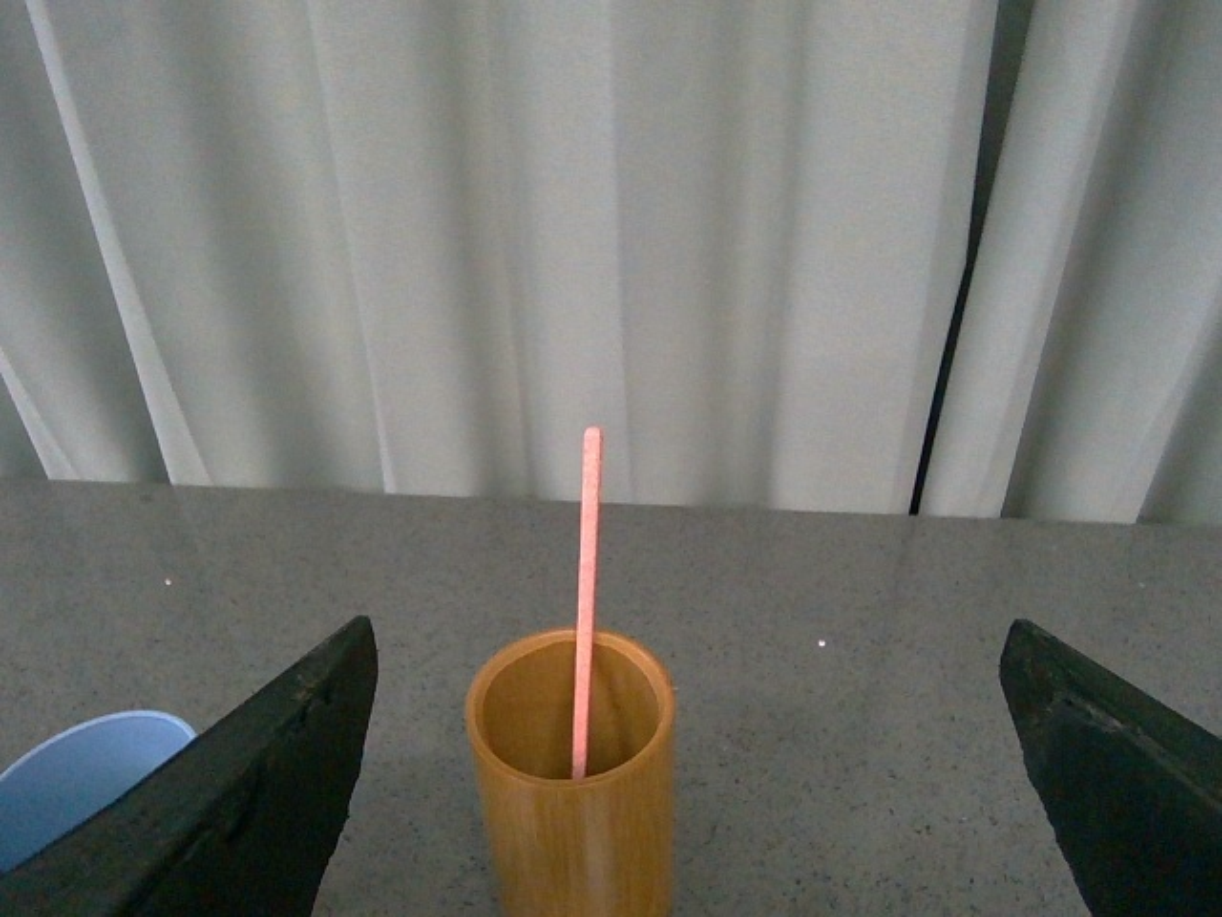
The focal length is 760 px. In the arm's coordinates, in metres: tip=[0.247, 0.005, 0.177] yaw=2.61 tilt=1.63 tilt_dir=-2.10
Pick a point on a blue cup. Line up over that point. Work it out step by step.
Blue cup: at (86, 765)
Spot straight below the gripper: below the image
Gap right in the image ≈ -0.230 m
Gap up in the image ≈ 0.140 m
Image right, in the arm's axes = (cos(yaw), sin(yaw)) = (cos(2.61), sin(2.61)) = (-0.862, 0.507)
Image up, in the arm's axes = (-sin(yaw), cos(yaw)) = (-0.507, -0.862)
Move = gap right · image right + gap up · image up = -0.230 · (-0.862, 0.507) + 0.140 · (-0.507, -0.862) = (0.127, -0.237) m
Target = tip + move = (0.247, 0.005) + (0.127, -0.237) = (0.374, -0.232) m
Distance to move = √(0.127² + (-0.237)²) = 0.269 m
Already lined up (within 0.02 m)? 0.269 ≥ 0.02, so no
